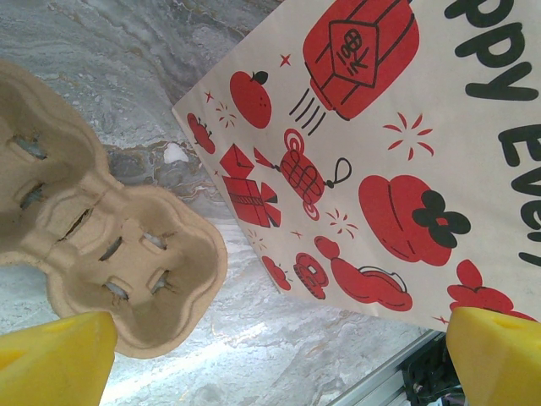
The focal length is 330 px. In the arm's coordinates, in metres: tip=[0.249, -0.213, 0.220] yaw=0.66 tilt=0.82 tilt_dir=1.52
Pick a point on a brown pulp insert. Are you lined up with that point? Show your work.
Brown pulp insert: pixel (121, 249)
Where the gripper would land if lowered straight down: (132, 279)
Offset right in the picture ≈ -0.009 m
Offset up in the picture ≈ 0.023 m
Picture right, in the arm's axes = (cos(yaw), sin(yaw)) = (cos(0.66), sin(0.66)) = (0.790, 0.613)
Picture up, in the arm's axes = (-sin(yaw), cos(yaw)) = (-0.613, 0.790)
Move = offset right × picture right + offset up × picture up = -0.009 × (0.790, 0.613) + 0.023 × (-0.613, 0.790) = (-0.021, 0.013) m
Target = tip + move = (0.249, -0.213) + (-0.021, 0.013) = (0.228, -0.200) m
Distance to move = √((-0.021)² + 0.013²) = 0.025 m
Lined up (within 0.02 m)? 0.025 ≥ 0.02, so no
